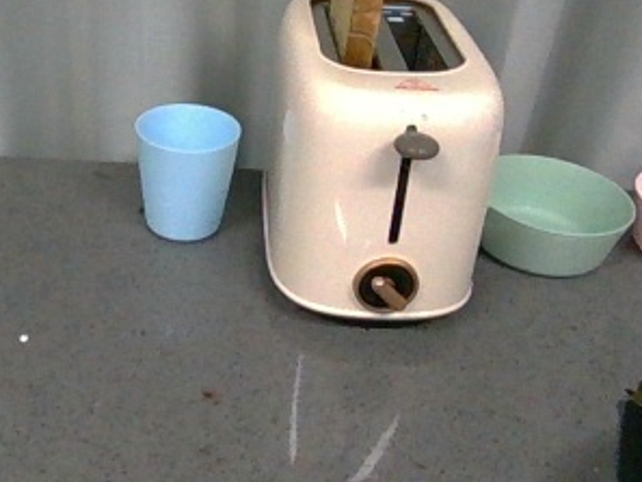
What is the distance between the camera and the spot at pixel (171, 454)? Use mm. 459
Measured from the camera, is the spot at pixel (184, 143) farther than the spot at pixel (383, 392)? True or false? true
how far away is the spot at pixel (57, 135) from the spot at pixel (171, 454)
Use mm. 384
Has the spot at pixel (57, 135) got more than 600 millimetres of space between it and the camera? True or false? true
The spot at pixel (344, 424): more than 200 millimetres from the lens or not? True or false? true
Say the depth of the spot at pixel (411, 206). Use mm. 519
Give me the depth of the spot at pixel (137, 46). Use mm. 677
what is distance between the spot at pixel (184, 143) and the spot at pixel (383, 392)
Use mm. 257
